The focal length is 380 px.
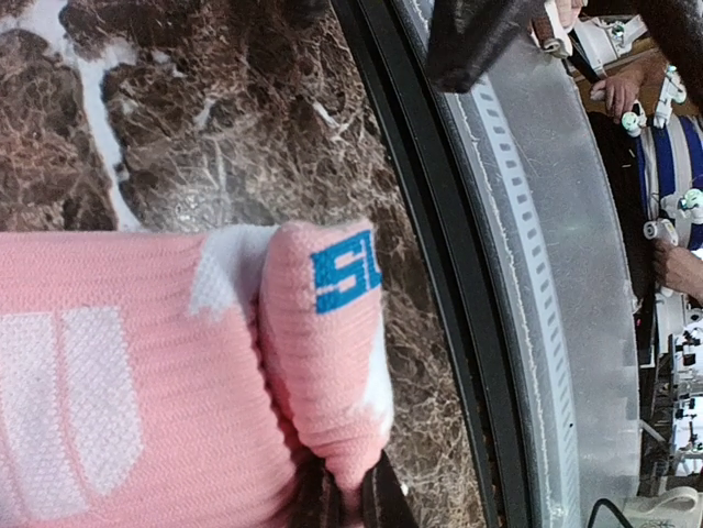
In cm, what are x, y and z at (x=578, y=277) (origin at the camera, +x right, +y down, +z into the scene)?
(18.9, 1.0, 26.3)

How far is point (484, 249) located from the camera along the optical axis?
17.2cm

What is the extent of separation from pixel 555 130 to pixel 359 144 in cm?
27.4

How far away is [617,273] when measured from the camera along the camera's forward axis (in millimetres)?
407

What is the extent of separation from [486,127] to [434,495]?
0.185 m

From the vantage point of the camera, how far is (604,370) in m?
0.300

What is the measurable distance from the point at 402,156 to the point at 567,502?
271mm

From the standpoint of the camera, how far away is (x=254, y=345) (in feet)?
0.258

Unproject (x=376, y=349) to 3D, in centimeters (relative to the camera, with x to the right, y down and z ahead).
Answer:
(0.7, 1.8, 8.0)

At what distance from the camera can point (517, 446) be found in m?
0.170

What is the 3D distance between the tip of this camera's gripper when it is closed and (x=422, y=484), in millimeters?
48

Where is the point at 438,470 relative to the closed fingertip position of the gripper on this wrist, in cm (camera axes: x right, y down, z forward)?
(3.5, 2.5, 3.6)

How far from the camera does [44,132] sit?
0.211ft

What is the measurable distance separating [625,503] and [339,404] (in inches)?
25.98

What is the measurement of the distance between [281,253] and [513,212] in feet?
0.540

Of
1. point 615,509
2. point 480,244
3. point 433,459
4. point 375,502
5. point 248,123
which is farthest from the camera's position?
point 615,509

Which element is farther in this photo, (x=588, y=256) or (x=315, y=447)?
(x=588, y=256)

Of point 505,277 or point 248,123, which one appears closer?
point 248,123

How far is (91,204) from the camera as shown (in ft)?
0.233

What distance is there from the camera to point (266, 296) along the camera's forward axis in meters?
0.075

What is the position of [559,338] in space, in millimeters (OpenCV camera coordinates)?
(142, 47, 216)

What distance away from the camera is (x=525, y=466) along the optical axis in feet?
0.575

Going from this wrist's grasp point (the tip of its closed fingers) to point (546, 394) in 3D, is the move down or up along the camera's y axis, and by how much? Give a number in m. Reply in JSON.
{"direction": "down", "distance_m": 0.021}

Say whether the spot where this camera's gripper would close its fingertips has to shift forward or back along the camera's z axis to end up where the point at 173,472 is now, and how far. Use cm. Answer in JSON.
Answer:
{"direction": "back", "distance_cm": 3.0}

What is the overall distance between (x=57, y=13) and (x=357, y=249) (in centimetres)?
10.3

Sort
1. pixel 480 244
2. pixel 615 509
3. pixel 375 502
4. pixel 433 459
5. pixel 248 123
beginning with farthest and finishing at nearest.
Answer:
pixel 615 509
pixel 480 244
pixel 433 459
pixel 248 123
pixel 375 502

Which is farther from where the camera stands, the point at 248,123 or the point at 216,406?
the point at 248,123
